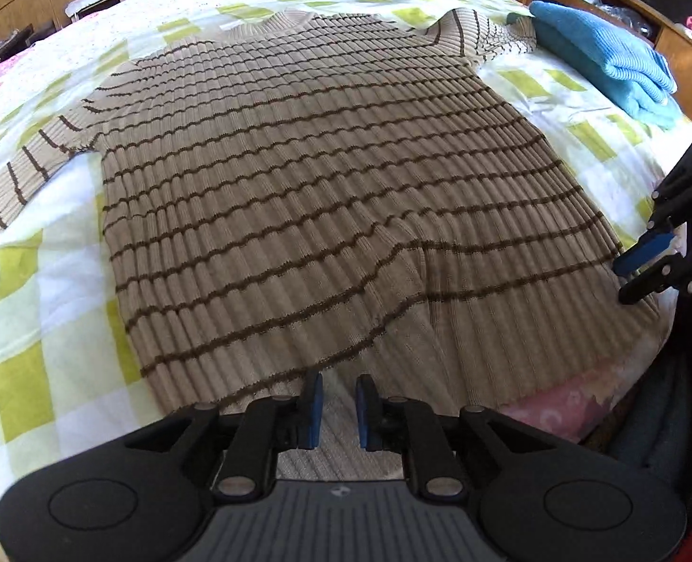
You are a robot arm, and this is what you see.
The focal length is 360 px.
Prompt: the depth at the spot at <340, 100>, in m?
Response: 0.271 metres

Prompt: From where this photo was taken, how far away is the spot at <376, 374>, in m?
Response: 0.165 metres

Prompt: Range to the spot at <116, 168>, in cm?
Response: 22.1 centimetres

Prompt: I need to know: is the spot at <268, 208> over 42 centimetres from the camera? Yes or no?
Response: No

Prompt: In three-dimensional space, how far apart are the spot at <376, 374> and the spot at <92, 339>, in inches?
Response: 6.4 inches

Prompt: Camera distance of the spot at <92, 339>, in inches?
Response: 6.6 inches

